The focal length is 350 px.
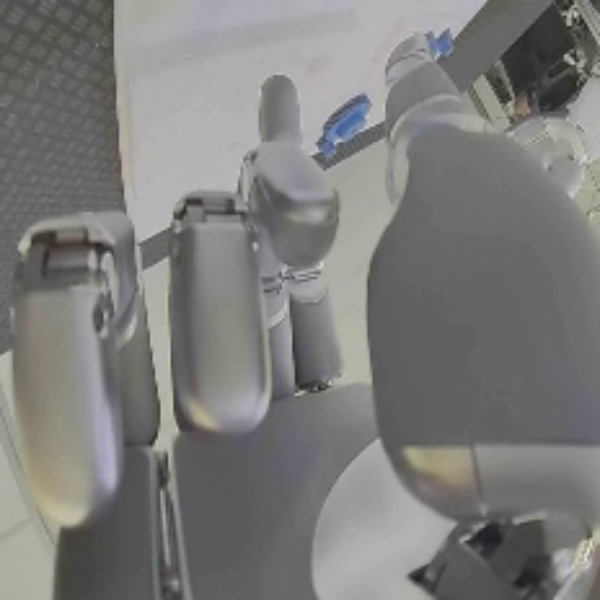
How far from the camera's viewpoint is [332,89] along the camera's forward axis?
0.930ft

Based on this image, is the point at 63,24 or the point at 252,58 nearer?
the point at 63,24

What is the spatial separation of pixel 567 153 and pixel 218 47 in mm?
415

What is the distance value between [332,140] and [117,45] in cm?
28.2

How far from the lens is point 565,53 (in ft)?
4.108

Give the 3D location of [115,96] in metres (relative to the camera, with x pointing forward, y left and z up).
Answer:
(0.156, 0.100, 0.078)

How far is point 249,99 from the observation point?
21.9cm

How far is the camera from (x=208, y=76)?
17.4cm

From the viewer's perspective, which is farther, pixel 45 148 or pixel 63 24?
pixel 45 148

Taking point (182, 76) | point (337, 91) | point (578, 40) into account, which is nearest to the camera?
point (182, 76)

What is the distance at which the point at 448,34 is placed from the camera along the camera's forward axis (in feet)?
0.959

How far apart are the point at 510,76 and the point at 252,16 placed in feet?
6.765

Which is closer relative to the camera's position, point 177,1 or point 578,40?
point 177,1

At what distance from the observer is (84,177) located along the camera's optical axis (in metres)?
0.196

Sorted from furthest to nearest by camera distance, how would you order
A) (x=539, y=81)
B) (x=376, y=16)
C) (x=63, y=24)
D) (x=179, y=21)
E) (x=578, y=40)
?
(x=539, y=81) > (x=578, y=40) > (x=376, y=16) > (x=179, y=21) > (x=63, y=24)

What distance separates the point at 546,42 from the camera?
4.361 feet

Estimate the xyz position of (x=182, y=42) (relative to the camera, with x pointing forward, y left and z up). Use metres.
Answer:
(0.142, 0.060, 0.094)

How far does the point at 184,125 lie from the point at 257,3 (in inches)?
3.31

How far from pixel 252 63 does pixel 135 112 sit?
0.234ft

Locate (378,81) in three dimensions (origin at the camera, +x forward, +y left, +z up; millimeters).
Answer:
(332, -83, 185)

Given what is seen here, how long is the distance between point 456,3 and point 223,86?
235 mm

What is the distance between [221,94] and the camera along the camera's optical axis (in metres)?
0.196

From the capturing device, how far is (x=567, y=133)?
0.321 meters
